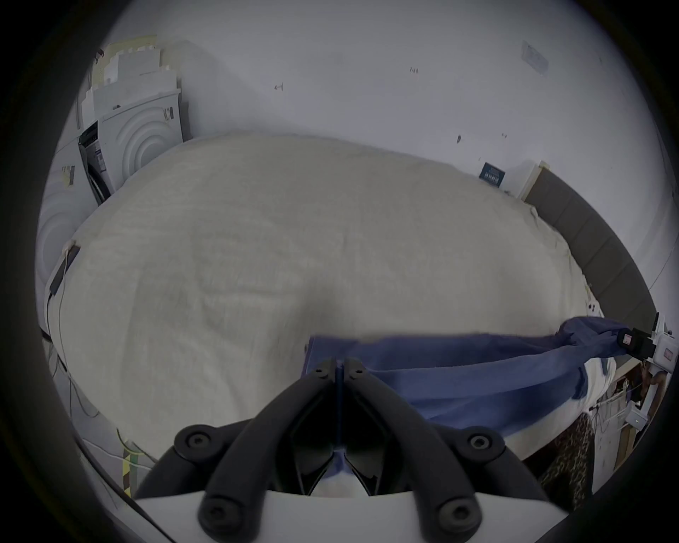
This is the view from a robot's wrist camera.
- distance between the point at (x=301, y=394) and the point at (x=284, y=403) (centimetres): 0.9
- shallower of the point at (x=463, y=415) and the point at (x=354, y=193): point at (x=463, y=415)
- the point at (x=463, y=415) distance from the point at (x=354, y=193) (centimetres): 46.3
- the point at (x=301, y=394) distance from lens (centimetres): 7.3
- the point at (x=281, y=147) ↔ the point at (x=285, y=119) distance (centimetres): 40.2
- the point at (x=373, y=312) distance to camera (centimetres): 25.8
